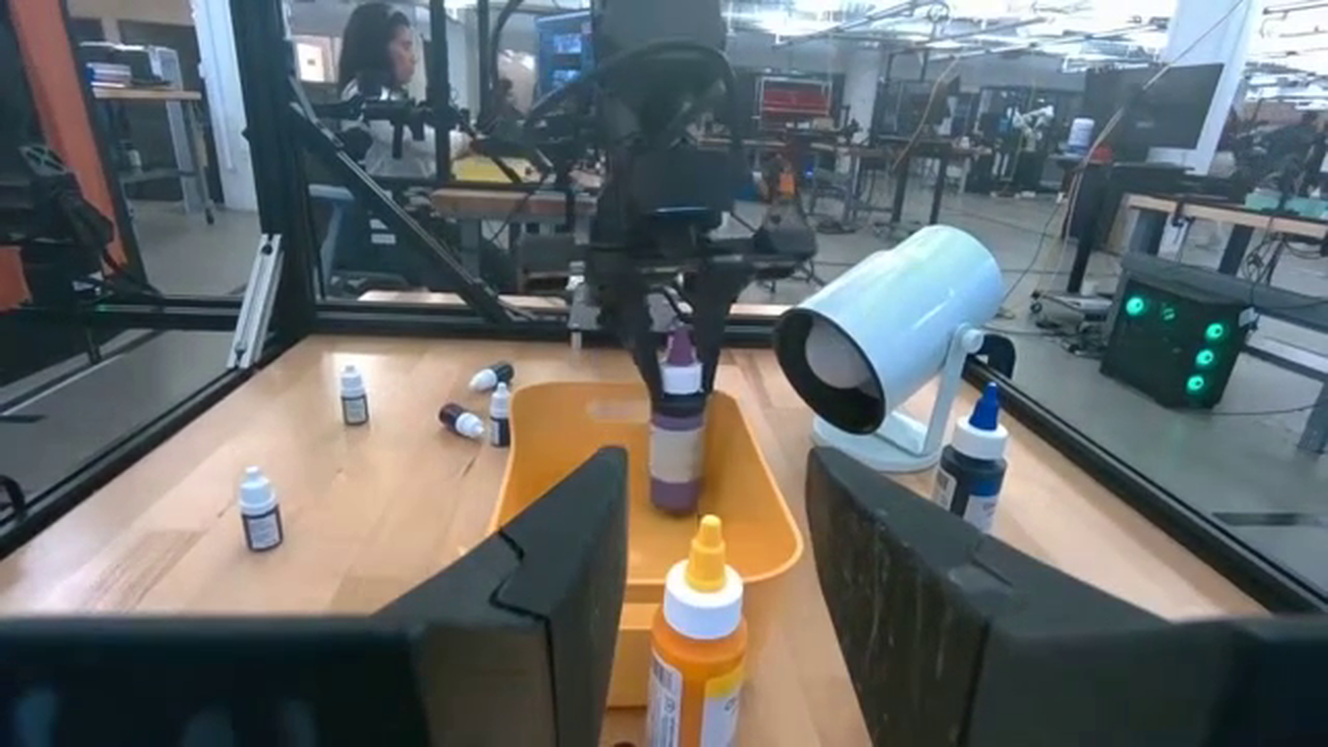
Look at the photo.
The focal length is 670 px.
Operator: Actual length of the purple bottle at pixel 679,411, please. Measure in centimeters.
Robot: I'd say 12.1 cm.
Operator: Compare the depth of the yellow bottle at pixel 698,631 and the purple bottle at pixel 679,411. Which is farther?
Robot: The purple bottle is deeper.
Operator: Check whether the purple bottle at pixel 679,411 measures more than 5 cm from side to side.
Robot: no
Operator: Work out how far the purple bottle at pixel 679,411 is from the yellow bottle at pixel 698,631. Measure in centimeters.
Robot: 19.1 cm
